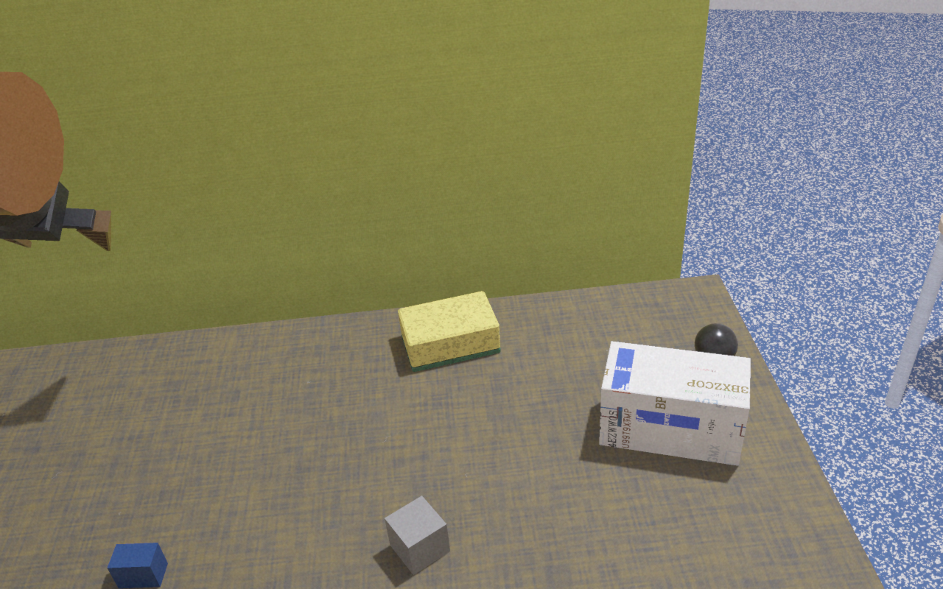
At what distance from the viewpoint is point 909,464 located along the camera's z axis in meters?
1.674

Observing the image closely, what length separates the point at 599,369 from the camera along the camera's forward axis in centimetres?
88.4

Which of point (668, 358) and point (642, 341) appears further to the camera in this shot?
point (642, 341)

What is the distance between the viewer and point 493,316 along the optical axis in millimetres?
902

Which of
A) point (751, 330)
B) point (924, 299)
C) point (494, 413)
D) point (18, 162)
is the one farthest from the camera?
point (751, 330)

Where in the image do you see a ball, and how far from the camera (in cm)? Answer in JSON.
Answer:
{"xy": [716, 340], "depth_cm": 85.1}

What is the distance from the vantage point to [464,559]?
716 millimetres

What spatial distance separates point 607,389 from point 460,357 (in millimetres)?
198

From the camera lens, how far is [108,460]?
83.0 cm

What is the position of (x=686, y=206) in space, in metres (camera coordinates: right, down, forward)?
(0.284, -0.116, 1.129)

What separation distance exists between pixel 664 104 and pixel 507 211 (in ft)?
0.773

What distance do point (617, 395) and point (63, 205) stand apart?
1.713 feet

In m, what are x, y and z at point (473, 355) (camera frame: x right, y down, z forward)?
(0.002, 0.064, 0.906)

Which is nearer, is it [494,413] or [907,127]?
[494,413]

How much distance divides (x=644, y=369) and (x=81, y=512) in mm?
529

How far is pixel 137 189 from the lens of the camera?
104.4 centimetres

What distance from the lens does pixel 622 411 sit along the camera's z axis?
2.522 feet

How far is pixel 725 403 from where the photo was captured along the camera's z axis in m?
0.734
